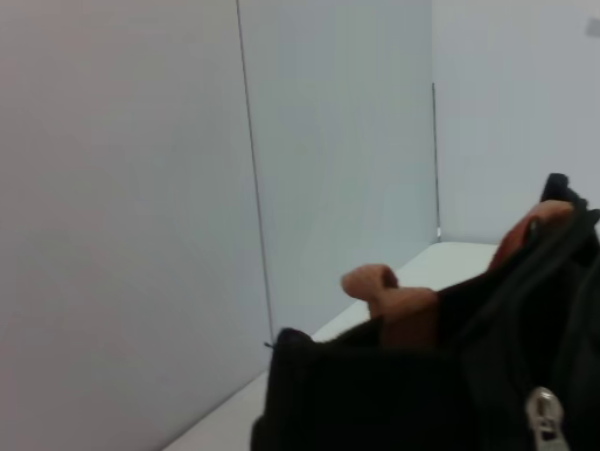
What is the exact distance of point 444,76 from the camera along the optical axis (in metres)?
0.963

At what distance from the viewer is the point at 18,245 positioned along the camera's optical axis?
1.514 ft

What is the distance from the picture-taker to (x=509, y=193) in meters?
0.959

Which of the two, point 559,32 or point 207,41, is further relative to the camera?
point 559,32

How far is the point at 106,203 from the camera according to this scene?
519 millimetres

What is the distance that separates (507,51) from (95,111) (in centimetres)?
59.7

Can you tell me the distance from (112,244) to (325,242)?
11.88 inches

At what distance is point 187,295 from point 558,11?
584mm

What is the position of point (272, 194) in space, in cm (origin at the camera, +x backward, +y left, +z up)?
(-68.7, 2.7, 3.0)

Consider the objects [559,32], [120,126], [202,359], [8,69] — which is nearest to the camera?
[8,69]

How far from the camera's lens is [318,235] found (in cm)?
76.4

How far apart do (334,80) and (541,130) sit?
0.318 meters

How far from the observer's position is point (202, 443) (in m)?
0.587

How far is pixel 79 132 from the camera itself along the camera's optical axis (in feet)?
1.614

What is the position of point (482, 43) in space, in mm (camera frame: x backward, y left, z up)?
(-925, -238, 237)

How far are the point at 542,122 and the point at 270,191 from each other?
1.380 feet

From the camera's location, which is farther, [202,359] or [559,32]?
[559,32]

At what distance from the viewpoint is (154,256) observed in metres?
0.564

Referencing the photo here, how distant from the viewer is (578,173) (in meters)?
0.907

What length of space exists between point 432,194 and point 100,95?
597mm

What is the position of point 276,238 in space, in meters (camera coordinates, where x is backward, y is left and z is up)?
(-0.701, 0.024, -0.013)

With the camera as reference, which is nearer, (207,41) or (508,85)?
(207,41)

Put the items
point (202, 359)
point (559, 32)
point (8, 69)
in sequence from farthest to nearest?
point (559, 32) → point (202, 359) → point (8, 69)
